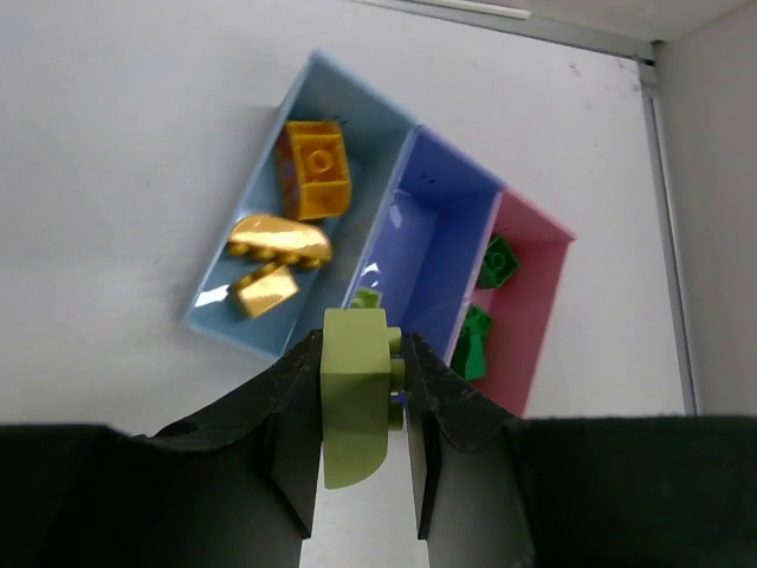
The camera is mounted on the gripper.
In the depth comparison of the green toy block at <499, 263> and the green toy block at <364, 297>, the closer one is the green toy block at <364, 297>.
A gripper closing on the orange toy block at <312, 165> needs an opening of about 0.046 m.
